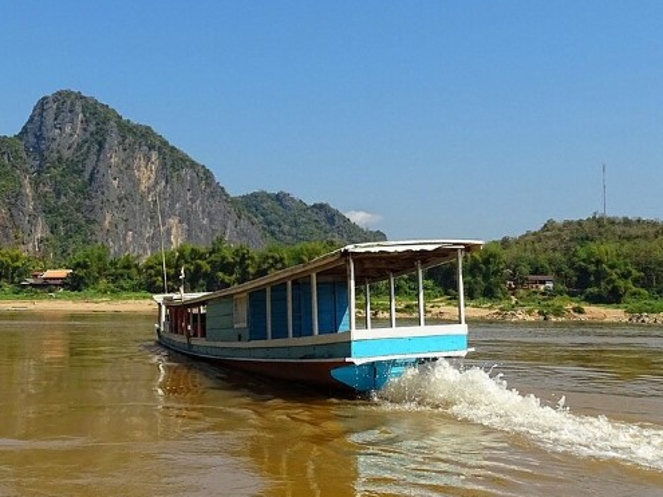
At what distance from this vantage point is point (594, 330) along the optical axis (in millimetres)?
52346

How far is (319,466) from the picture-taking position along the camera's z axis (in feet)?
31.1

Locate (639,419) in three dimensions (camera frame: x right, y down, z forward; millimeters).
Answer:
(5295, 2987, 13826)

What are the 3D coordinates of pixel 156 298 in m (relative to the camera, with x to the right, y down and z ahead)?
(-7.71, 2.19, 32.37)

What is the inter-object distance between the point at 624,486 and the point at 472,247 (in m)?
7.15

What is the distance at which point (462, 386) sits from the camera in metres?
14.8

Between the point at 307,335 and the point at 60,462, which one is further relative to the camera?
the point at 307,335

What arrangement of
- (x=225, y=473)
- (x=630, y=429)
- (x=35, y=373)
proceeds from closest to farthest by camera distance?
1. (x=225, y=473)
2. (x=630, y=429)
3. (x=35, y=373)

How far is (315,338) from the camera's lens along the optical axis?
15857 mm

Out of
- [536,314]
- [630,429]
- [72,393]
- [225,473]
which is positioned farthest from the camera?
[536,314]

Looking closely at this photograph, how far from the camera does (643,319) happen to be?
64.9m

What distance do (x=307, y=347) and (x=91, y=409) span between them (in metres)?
4.69

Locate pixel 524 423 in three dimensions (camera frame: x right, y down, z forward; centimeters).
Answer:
(309, 286, 1270)

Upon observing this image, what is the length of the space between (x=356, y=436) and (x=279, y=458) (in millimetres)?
2024

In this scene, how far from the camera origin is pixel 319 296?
57.5 ft

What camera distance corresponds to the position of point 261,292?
63.1 feet

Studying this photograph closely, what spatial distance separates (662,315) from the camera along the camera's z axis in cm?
6493

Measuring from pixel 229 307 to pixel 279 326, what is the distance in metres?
3.20

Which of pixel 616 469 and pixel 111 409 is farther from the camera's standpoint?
pixel 111 409

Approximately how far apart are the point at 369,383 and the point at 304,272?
8.77 feet

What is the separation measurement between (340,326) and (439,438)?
6.55 metres

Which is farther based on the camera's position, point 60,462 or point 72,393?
point 72,393

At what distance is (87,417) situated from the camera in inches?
508
